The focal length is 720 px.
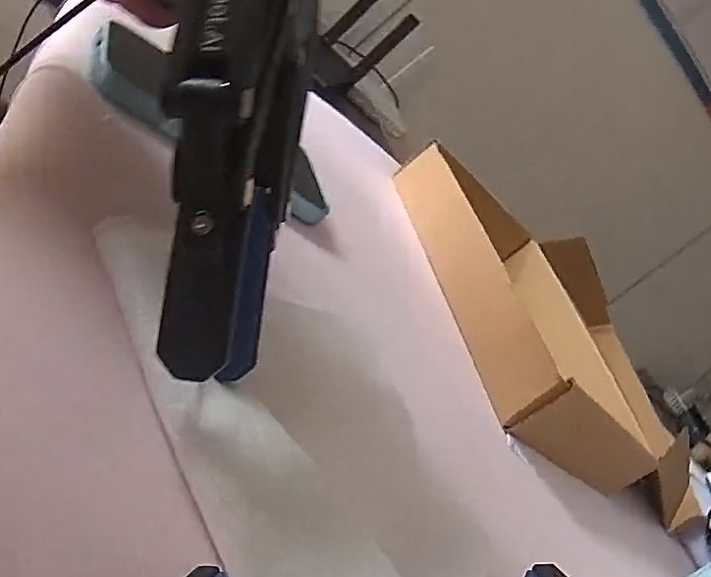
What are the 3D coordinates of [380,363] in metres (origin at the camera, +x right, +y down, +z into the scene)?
(0.012, 0.036, 0.354)

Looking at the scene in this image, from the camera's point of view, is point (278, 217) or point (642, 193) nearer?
point (278, 217)

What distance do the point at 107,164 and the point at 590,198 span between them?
1895 mm

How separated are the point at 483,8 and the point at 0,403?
1.628 meters

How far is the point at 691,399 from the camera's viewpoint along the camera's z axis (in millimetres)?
2630

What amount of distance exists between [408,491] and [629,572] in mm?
260

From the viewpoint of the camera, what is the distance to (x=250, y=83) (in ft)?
0.543

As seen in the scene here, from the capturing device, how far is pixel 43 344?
0.194 m

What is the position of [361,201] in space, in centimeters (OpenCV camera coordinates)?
(0.4, -6.0, 50.8)

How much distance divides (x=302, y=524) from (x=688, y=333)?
2.555 metres

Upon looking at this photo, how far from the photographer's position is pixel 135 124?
320 millimetres

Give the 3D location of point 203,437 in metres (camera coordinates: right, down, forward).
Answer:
(-0.046, 0.044, 0.216)

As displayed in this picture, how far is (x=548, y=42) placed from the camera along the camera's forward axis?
1.677m

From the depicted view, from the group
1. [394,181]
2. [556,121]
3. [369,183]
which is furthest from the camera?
[556,121]

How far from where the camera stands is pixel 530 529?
364 mm

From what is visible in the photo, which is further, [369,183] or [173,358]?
[369,183]

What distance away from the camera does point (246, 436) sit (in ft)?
0.756

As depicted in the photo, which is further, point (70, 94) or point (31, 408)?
point (70, 94)

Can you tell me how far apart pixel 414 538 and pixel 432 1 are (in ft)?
4.946

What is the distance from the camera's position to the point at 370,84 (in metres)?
1.517

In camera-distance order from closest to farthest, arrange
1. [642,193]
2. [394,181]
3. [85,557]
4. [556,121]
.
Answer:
[85,557] → [394,181] → [556,121] → [642,193]

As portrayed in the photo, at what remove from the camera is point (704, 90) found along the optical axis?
1822 mm
